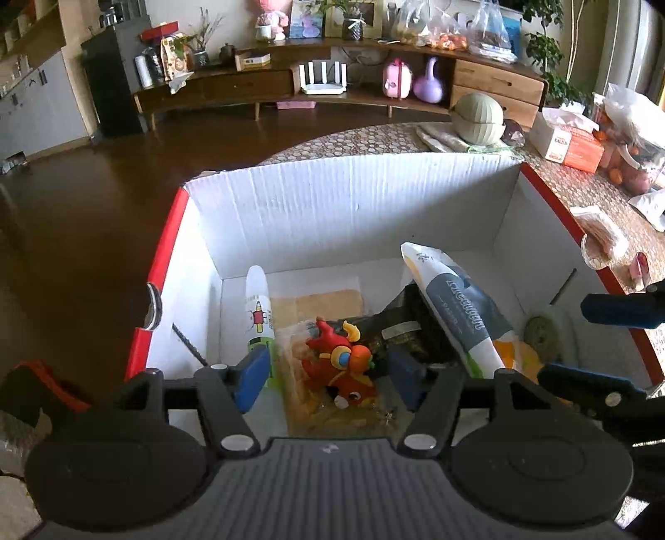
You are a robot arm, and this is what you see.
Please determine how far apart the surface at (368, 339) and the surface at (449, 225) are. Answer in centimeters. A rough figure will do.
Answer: around 14 cm
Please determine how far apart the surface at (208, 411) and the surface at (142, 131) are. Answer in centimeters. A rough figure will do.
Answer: around 238 cm
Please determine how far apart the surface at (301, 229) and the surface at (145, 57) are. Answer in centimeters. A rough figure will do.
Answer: around 214 cm
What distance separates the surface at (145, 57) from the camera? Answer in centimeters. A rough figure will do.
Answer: around 137 cm
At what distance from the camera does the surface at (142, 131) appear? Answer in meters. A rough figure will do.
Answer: around 1.75 m
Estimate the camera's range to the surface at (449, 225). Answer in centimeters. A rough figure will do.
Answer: around 26 cm
